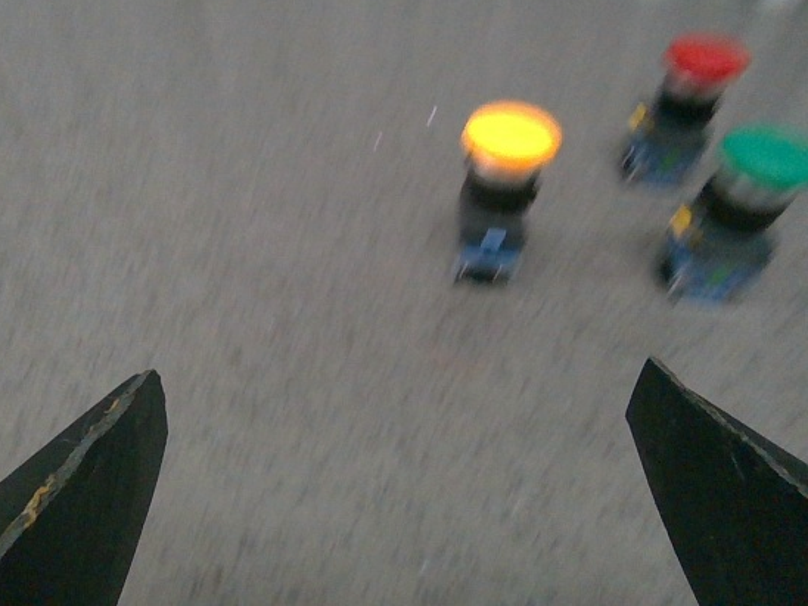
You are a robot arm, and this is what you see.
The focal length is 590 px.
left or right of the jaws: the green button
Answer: right
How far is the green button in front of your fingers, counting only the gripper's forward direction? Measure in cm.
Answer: about 14.0 cm
